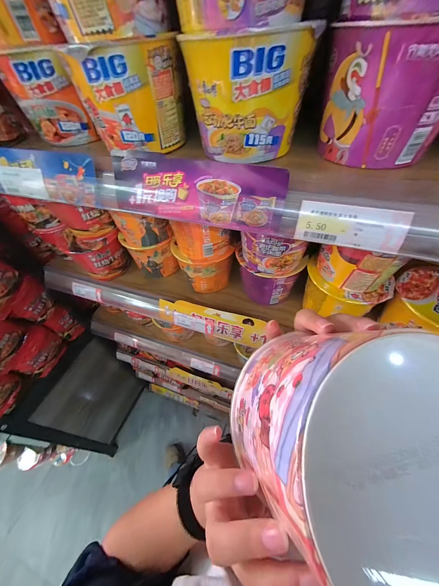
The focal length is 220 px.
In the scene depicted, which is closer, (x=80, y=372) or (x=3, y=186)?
(x=3, y=186)

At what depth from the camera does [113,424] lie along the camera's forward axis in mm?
1162

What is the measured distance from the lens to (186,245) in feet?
1.31

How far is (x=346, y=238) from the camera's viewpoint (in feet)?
0.72

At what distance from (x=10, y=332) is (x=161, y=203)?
0.59m

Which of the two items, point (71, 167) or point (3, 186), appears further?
point (3, 186)

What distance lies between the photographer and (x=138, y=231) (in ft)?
1.38

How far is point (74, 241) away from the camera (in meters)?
0.49

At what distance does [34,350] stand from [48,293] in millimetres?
169

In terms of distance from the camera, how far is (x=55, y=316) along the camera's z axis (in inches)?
27.03

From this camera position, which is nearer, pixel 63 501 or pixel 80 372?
pixel 80 372

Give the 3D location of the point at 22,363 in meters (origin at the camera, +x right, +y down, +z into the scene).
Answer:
(-0.555, 0.198, 0.625)

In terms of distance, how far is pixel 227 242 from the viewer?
412mm

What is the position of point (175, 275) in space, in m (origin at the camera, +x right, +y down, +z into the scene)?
(-0.109, -0.044, 0.551)

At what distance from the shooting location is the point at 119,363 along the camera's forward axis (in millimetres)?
1099

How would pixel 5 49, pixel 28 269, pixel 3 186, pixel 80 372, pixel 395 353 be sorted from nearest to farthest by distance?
1. pixel 395 353
2. pixel 5 49
3. pixel 3 186
4. pixel 28 269
5. pixel 80 372

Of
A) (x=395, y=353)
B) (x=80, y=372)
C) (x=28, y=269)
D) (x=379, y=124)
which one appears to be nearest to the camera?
(x=395, y=353)

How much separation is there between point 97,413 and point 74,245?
0.89 m

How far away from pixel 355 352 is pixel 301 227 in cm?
16.9

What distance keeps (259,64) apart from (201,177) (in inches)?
4.19

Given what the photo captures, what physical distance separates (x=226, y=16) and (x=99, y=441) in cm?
142.3

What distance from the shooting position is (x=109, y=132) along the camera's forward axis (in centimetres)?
28.7

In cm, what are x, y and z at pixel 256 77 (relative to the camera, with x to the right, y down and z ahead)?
(3.4, -20.2, 20.8)
